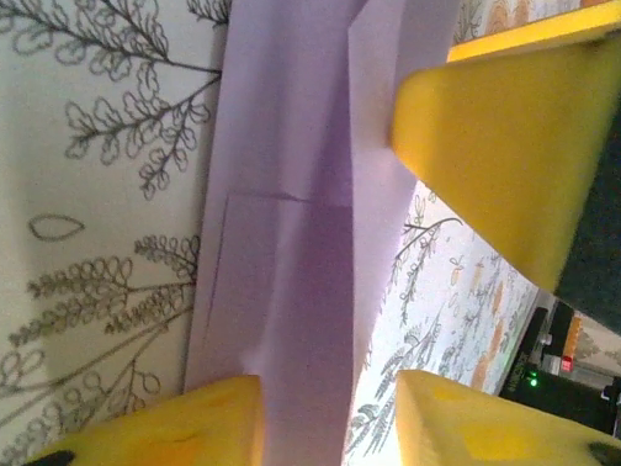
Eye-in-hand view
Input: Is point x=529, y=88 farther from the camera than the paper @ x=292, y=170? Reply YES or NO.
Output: NO
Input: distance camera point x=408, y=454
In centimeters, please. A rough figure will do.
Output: Its depth is about 8 cm.
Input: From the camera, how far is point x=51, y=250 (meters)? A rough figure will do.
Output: 0.06 m from the camera.
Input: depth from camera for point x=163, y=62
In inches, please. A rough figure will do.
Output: 3 in, roughly.
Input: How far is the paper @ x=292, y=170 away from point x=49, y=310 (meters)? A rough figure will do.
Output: That's roughly 0.05 m.
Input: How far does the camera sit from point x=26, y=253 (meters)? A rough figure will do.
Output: 0.06 m from the camera.
